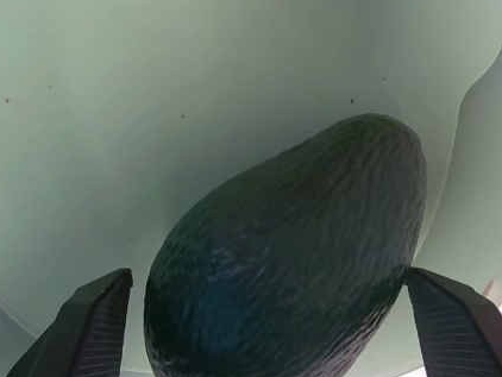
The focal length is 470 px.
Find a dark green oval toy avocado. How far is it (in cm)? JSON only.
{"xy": [284, 269], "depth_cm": 10.1}
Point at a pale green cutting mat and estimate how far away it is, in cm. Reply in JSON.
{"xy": [152, 102], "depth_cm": 13.6}
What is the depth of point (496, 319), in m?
0.094
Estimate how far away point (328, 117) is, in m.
0.136
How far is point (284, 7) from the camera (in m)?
0.131
